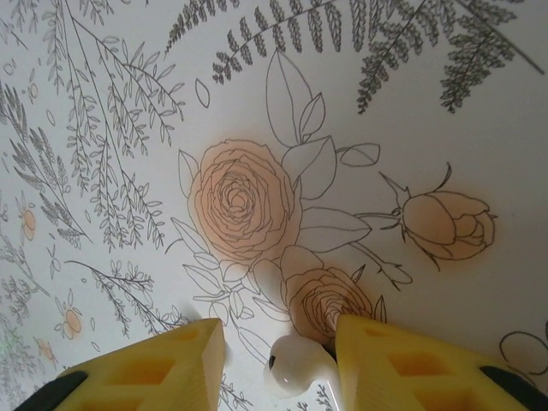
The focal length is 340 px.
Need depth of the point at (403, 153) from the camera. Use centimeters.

~7.7 centimeters

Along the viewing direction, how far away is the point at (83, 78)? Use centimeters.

~13.2 centimeters

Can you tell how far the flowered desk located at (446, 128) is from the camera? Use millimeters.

~72 millimeters

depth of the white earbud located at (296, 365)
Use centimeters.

~8.3 centimeters

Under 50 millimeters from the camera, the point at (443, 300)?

nope

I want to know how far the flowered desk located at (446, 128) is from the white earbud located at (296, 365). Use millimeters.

~66 millimeters

